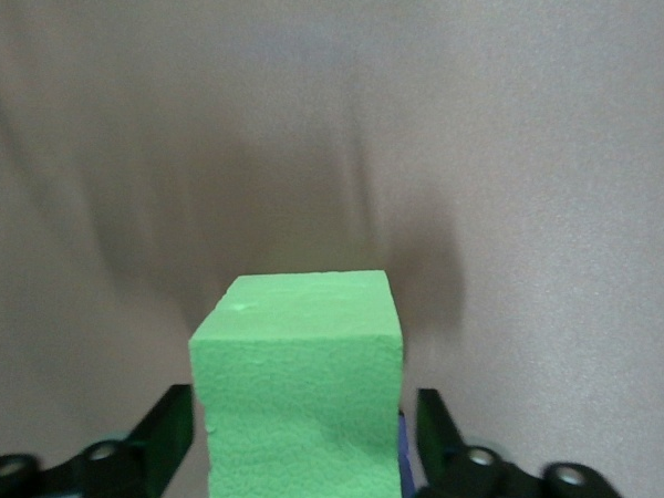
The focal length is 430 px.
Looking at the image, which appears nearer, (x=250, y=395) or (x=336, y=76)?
(x=250, y=395)

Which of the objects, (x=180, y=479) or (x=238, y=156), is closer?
(x=238, y=156)

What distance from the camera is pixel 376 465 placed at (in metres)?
0.122

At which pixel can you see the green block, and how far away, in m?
(296,381), 0.120 m

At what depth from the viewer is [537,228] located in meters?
0.157

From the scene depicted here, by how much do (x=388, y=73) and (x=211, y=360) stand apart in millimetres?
116

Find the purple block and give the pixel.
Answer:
(404,459)

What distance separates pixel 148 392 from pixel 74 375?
0.145 ft

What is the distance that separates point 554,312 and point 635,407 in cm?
5.0

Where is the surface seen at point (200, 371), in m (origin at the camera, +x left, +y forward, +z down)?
(0.038, 0.123, 0.035)

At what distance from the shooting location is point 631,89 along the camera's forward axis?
5.57 inches

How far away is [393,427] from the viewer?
0.120 m

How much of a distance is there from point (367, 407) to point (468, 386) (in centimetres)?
7.6

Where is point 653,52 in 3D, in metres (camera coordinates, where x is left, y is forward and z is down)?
(-0.104, 0.138, -0.063)

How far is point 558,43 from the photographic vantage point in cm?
14.3

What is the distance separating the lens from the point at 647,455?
0.168 meters

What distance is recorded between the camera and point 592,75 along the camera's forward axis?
14.3 cm

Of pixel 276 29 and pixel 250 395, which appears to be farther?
pixel 276 29

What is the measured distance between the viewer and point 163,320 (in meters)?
0.204
